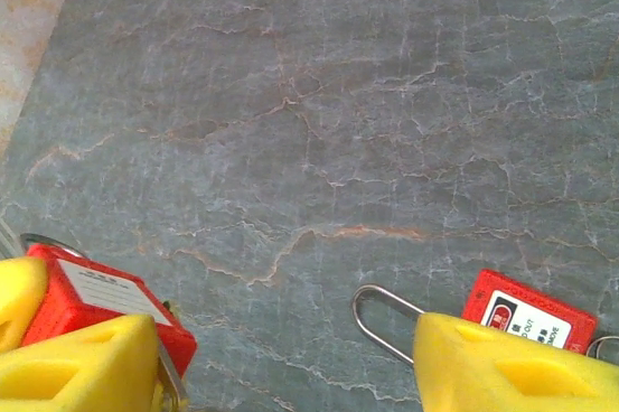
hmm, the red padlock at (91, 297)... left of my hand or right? left
